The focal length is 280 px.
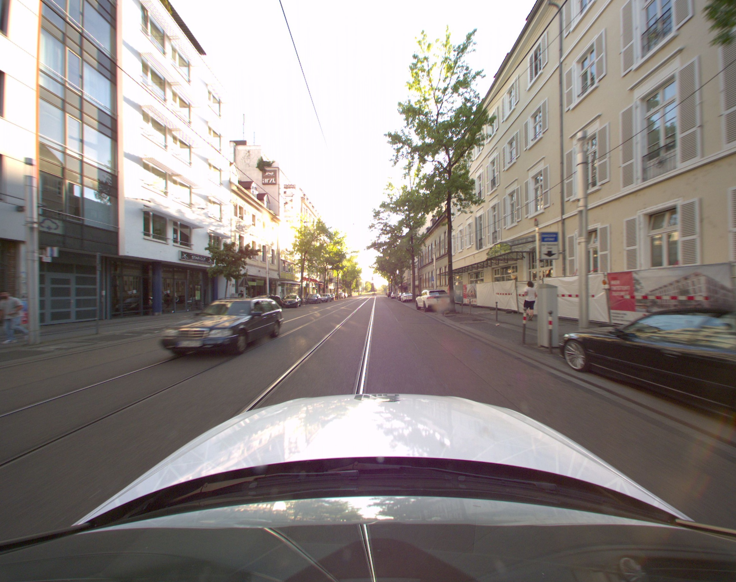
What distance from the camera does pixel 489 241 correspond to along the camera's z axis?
21994 millimetres

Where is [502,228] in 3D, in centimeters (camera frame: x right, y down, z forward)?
(930, -433, 1979)

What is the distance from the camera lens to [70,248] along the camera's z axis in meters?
12.8

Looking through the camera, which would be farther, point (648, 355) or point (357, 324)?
point (357, 324)

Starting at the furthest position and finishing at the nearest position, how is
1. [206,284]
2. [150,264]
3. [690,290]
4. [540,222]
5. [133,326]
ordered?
[206,284] > [150,264] > [540,222] > [133,326] > [690,290]

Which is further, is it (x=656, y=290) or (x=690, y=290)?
(x=656, y=290)

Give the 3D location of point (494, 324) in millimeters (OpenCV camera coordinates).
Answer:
(5379, 1535, 12199)

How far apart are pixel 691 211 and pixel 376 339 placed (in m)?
9.83

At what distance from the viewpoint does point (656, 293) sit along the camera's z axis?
8154 mm

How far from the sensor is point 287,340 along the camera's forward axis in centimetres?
883

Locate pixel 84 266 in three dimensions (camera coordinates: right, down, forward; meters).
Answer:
(-15.28, -1.19, 14.59)

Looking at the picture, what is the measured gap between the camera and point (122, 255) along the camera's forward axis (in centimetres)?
1521

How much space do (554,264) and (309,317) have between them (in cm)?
1407

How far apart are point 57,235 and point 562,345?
19558 millimetres

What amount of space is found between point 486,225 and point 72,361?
24.1 meters

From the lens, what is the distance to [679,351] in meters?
3.60

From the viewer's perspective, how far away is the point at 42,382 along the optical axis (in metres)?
4.97

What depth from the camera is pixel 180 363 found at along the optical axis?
6118mm

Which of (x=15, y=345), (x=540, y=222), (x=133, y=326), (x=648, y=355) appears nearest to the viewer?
(x=648, y=355)

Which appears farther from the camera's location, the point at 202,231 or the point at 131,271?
the point at 202,231

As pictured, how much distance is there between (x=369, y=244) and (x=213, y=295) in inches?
792

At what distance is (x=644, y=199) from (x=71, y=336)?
20948 mm

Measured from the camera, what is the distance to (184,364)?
19.9 ft
